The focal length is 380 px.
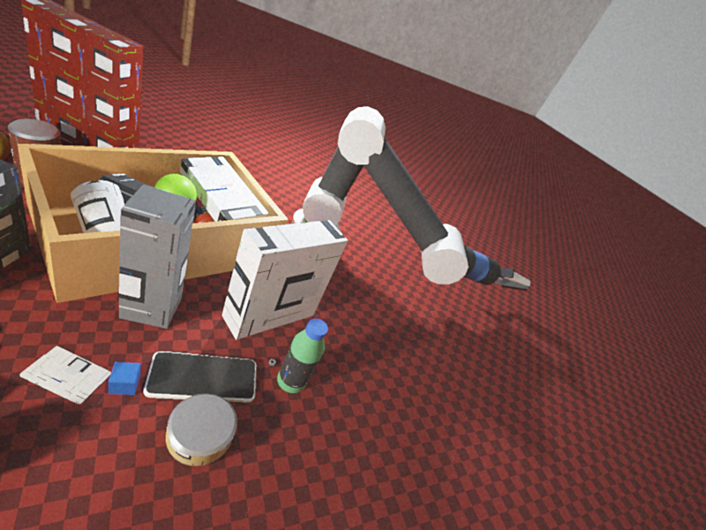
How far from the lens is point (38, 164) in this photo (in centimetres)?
65.4

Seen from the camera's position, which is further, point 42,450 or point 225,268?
point 225,268

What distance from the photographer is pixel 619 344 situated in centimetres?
114.1

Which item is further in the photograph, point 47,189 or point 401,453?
point 47,189

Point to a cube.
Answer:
(124, 378)

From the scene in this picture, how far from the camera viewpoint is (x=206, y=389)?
550 millimetres

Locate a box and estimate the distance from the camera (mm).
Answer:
[281,275], 592 mm

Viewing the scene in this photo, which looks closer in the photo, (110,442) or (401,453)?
(110,442)

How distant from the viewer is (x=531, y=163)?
8.636 feet

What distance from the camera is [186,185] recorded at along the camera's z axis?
0.68 meters

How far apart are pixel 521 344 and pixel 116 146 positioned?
3.353 ft

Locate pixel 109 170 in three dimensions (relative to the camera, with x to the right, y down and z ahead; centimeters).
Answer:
(-47.3, -18.3, 73.2)

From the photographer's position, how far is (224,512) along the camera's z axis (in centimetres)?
45.4

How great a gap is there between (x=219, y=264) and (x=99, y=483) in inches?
15.38

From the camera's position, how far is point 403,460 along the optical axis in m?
0.59

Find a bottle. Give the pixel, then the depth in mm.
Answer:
[303,357], 552 mm

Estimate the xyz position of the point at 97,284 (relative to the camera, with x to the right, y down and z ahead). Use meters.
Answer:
(-0.403, 0.031, 0.594)

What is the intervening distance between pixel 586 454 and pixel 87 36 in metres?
1.21

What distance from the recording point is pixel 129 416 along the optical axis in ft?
1.62

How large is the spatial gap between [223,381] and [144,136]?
781 mm
